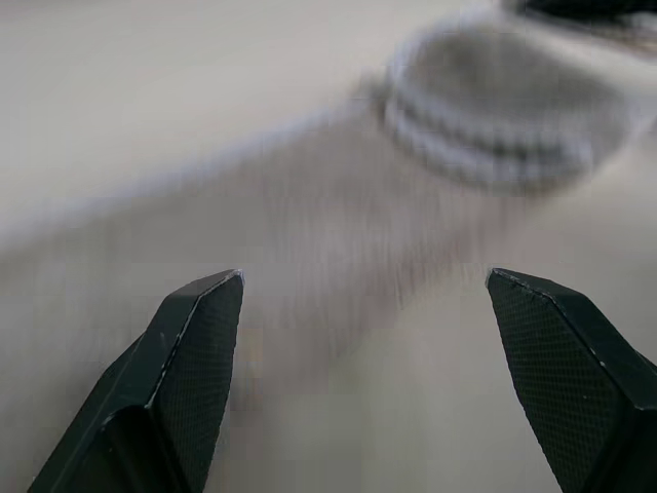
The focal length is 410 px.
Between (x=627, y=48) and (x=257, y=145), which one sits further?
(x=627, y=48)

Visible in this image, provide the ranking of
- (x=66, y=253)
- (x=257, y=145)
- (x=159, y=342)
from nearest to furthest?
1. (x=159, y=342)
2. (x=66, y=253)
3. (x=257, y=145)

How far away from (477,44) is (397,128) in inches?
5.15

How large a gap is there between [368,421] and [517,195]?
0.12 m

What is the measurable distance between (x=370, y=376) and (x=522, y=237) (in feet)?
0.29

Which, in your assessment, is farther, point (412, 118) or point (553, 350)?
point (412, 118)

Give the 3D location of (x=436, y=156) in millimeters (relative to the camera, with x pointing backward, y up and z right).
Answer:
(-199, 45, 53)

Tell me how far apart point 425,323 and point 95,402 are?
0.10 meters

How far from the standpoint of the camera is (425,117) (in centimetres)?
22.1

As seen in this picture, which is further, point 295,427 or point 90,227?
point 90,227

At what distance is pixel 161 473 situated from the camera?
62mm

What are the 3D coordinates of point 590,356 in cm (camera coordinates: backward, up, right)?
(-6.3, -1.7, 4.1)

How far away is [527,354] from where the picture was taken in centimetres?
8.4

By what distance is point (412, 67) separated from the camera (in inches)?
10.17

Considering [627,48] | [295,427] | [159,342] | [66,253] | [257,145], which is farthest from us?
[627,48]

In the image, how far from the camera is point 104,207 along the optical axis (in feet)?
0.56

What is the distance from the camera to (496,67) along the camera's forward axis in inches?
10.35

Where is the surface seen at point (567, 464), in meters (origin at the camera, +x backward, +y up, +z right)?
(-0.069, -0.037, 0.041)

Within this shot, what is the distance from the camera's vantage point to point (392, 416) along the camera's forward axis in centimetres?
11.4

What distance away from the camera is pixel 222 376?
0.08m

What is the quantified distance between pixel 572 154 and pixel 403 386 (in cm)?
15.5

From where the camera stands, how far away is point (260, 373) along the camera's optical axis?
122 mm
